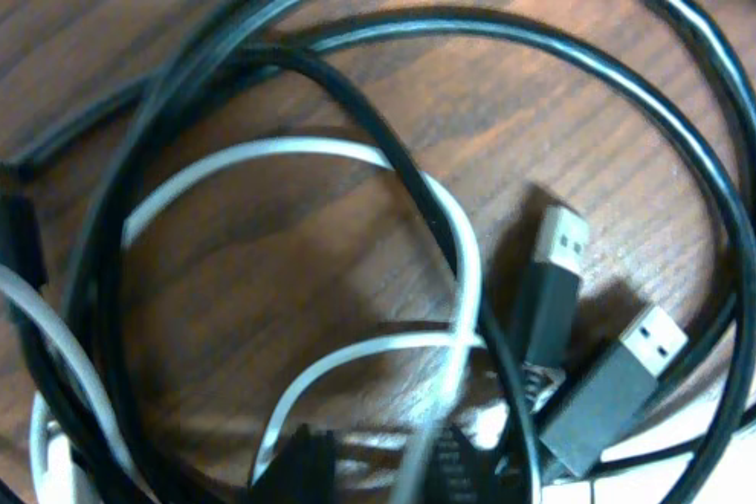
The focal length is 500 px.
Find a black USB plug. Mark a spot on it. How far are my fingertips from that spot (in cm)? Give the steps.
Where the fingertips would meet: at (374, 451), depth ≈ 9.5 cm
Black USB plug: at (584, 420), depth ≈ 10.7 cm
Forward = object depth − fingertip depth = 10.7 − 9.5 = 1.2 cm
Right of the fingertips ≈ 4.5 cm
Down from the fingertips ≈ -0.2 cm
Total distance = √(forward² + right² + down²) = √(1.2² + 4.5² + (-0.2)²) = 4.7 cm
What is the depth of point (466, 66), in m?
0.105
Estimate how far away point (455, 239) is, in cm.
10.3
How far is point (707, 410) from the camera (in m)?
0.121
